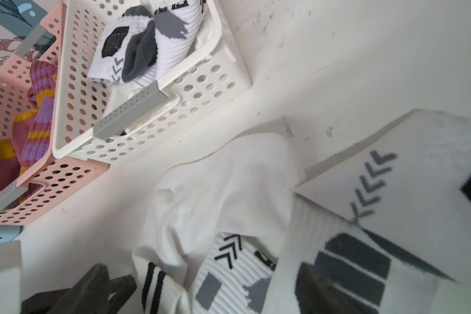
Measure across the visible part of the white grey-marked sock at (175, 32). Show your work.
Real size: about 4.3 cm
Opposite edges: (155, 24), (194, 40)
Size in pixels = sqrt((194 - 155)^2 + (40 - 24)^2) = 42 px
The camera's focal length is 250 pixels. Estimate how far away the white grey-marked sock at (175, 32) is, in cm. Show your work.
Distance = focal length * real size / size in pixels = 250 * 4.3 / 42 = 25.6 cm
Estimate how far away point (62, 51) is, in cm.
32.9
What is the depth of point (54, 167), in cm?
28.7
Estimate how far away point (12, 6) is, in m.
0.474
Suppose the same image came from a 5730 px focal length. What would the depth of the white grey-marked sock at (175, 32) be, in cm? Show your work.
Distance = focal length * real size / size in pixels = 5730 * 4.3 / 42 = 586.6 cm
